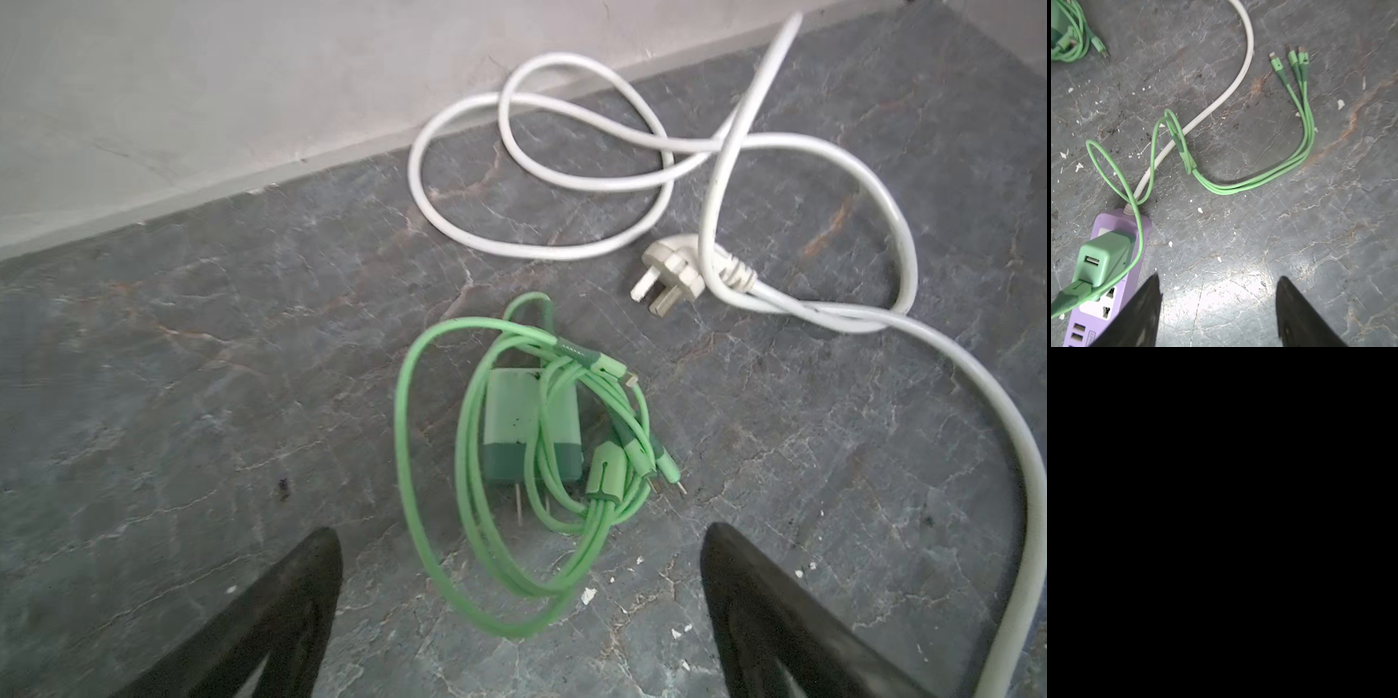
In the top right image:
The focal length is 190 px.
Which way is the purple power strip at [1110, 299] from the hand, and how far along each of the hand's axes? left by 0.110 metres, down by 0.111 metres, forward by 0.062 metres
